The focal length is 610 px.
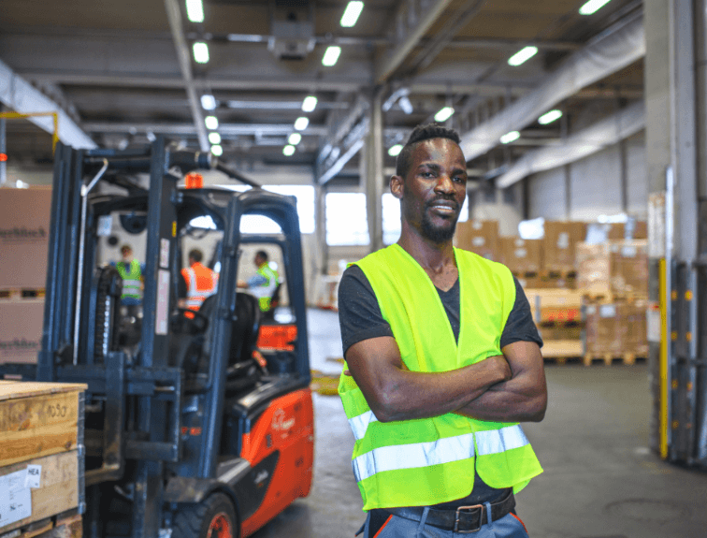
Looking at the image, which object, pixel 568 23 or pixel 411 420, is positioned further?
pixel 568 23

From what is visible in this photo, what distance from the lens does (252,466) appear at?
345 cm

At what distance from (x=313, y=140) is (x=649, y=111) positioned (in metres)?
19.1

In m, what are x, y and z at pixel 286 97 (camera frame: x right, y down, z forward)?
(-1.81, -4.63, 16.44)

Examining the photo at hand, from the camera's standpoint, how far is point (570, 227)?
42.7 feet

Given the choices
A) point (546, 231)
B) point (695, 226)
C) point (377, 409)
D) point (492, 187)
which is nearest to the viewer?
point (377, 409)

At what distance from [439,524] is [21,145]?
81.4ft

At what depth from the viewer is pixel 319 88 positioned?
13.8 metres

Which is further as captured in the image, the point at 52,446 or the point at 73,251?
the point at 73,251

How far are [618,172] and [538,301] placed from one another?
26.2 feet

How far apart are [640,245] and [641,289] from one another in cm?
87

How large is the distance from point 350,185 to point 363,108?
1348 cm

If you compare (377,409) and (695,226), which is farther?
(695,226)

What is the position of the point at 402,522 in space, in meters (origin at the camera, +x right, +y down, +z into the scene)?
(0.12, 0.63, 1.51)

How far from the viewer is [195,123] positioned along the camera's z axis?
17.7 m

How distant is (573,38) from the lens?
485 inches

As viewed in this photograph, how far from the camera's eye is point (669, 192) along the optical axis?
5.50m

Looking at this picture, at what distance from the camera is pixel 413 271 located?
1660mm

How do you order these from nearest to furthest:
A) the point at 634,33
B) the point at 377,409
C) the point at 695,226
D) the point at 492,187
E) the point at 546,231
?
the point at 377,409 < the point at 695,226 < the point at 634,33 < the point at 546,231 < the point at 492,187

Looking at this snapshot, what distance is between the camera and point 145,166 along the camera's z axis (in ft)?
10.3

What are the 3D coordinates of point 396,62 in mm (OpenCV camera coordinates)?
(832, -3952, 11617)

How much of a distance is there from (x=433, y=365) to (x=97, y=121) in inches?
796

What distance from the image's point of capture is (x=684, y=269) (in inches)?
215
